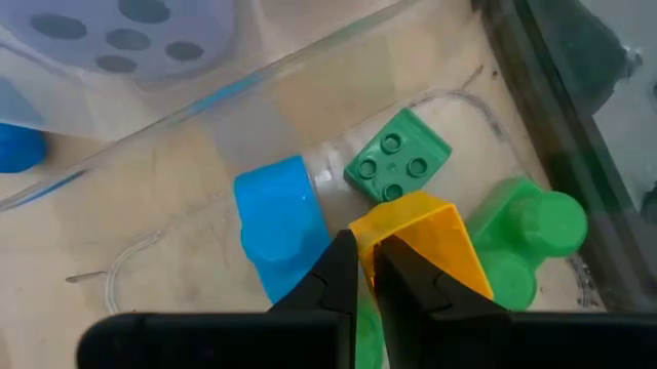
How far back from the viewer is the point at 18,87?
16.3cm

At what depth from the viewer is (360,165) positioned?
159mm

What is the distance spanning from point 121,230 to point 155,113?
6.5 cm

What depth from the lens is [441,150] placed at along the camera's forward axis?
158 mm

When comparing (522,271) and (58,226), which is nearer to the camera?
(522,271)

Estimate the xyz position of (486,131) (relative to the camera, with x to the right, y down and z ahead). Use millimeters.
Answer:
(83, -29, 176)

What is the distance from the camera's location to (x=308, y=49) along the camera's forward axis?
182 mm

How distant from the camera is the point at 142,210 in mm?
175

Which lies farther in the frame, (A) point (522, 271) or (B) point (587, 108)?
(B) point (587, 108)

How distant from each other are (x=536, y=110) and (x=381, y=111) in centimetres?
7.8

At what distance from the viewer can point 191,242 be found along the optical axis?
0.173 metres

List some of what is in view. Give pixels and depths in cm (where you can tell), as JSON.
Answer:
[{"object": "yellow brick", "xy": [426, 246]}, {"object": "blue brick", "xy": [273, 221], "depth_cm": 12.4}]

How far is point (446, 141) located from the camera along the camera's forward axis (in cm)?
17.6

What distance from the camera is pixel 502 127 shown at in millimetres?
175

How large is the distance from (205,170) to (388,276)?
13.0 centimetres

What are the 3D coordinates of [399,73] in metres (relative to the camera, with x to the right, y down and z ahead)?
(0.038, -0.062, 0.179)

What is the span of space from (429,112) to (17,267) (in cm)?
23.3

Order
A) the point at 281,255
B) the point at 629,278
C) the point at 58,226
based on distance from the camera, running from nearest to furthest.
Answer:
the point at 281,255 < the point at 629,278 < the point at 58,226
